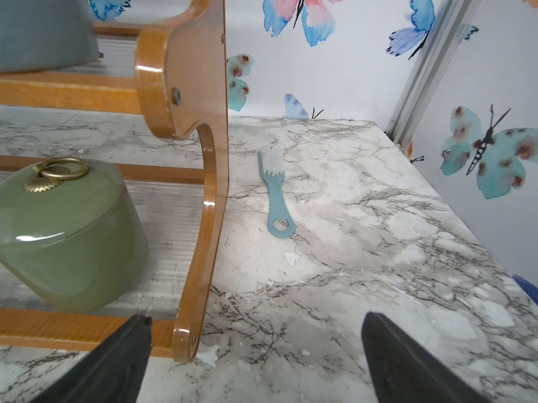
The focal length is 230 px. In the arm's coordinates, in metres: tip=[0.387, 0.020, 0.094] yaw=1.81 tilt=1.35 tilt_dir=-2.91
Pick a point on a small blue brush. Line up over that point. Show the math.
Small blue brush: at (276, 195)
Where the gripper would land: (245, 388)
Error right in the image ≈ 0.033 m
Error up in the image ≈ 0.185 m
Image right, in the arm's axes = (cos(yaw), sin(yaw)) = (cos(1.81), sin(1.81)) = (-0.237, 0.972)
Image up, in the arm's axes = (-sin(yaw), cos(yaw)) = (-0.972, -0.237)
Move = error right · image right + error up · image up = 0.033 · (-0.237, 0.972) + 0.185 · (-0.972, -0.237) = (-0.188, -0.012) m
Target = tip + move = (0.387, 0.020) + (-0.188, -0.012) = (0.199, 0.008) m
Length of the move = √((-0.188)² + (-0.012)²) = 0.188 m
Already lined up (within 0.02 m)? 0.188 ≥ 0.02, so no
